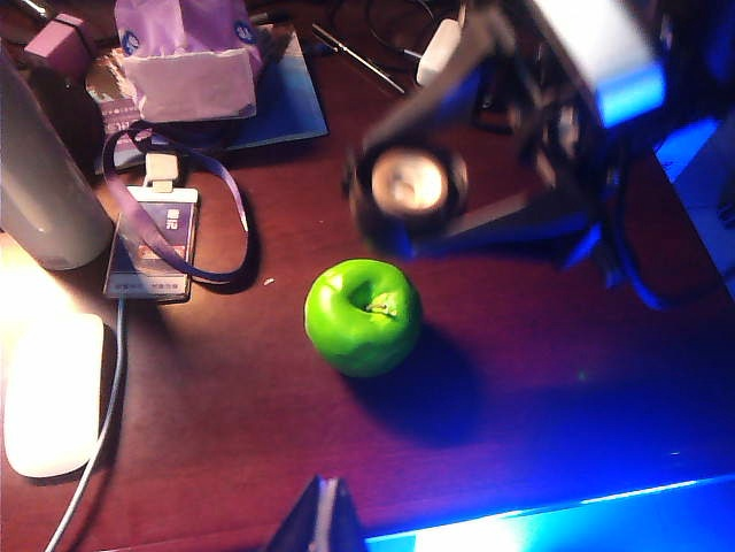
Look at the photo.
Q: depth from camera for point (x=276, y=283)
A: 0.420 m.
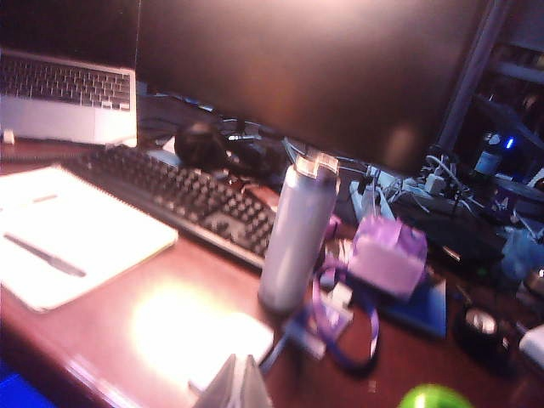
Q: depth from camera for the keyboard seen at (x=188, y=200)
A: 0.676 m.
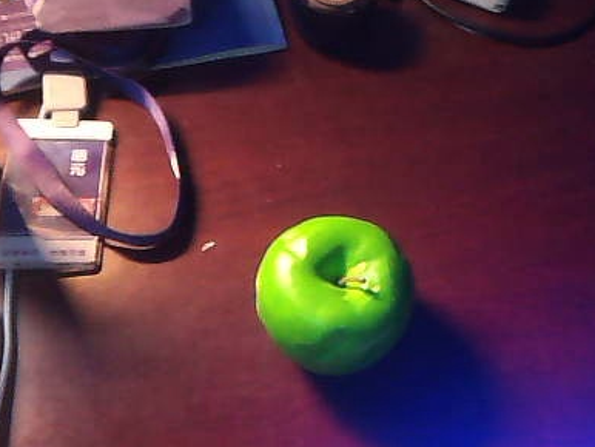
Q: depth from camera for the apple seen at (x=333, y=293)
A: 0.331 m.
